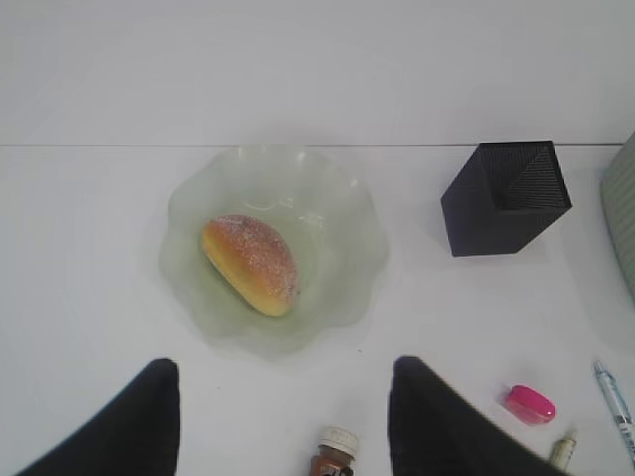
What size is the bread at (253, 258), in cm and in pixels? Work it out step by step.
Real size ~ 10.7 cm
Endpoints: (215, 220), (293, 298)
Size in the image = sqrt((293 - 215)**2 + (298 - 220)**2) = 110 px
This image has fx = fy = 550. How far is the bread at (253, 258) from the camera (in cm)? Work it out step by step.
Distance = focal length * real size / size in the image = 550 * 10.7 / 110 = 53.5 cm
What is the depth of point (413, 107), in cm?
66.9
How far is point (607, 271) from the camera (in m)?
0.59
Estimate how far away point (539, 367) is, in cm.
55.0
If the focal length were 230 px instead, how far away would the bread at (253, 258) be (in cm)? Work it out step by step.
Distance = focal length * real size / size in the image = 230 * 10.7 / 110 = 22.4 cm
